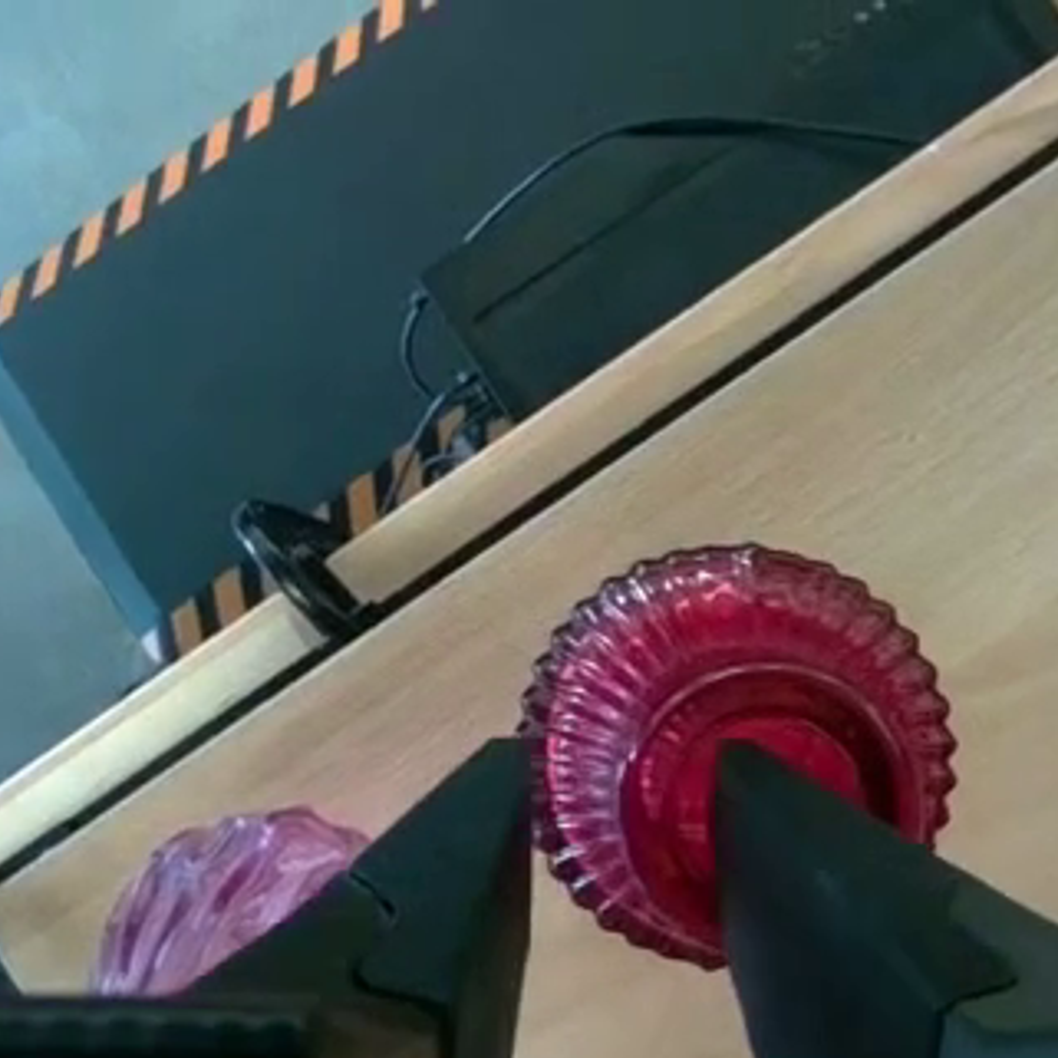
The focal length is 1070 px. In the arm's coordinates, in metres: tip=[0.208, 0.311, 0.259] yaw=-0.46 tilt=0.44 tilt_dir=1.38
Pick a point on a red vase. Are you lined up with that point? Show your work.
Red vase: pixel (657, 680)
Going straight down, the gripper lands at: (636, 789)
Gap right in the image ≈ 0.002 m
Gap up in the image ≈ 0.011 m
Image right, in the arm's axes = (cos(yaw), sin(yaw)) = (cos(-0.46), sin(-0.46)) = (0.896, -0.444)
Image up, in the arm's axes = (-sin(yaw), cos(yaw)) = (0.444, 0.896)
Move = gap right × image right + gap up × image up = 0.002 × (0.896, -0.444) + 0.011 × (0.444, 0.896) = (0.007, 0.009) m
New position = tip + move = (0.208, 0.311) + (0.007, 0.009) = (0.215, 0.320) m
Length of the move = √(0.007² + 0.009²) = 0.011 m
Lined up (within 0.02 m)? 0.011 < 0.02, so yes
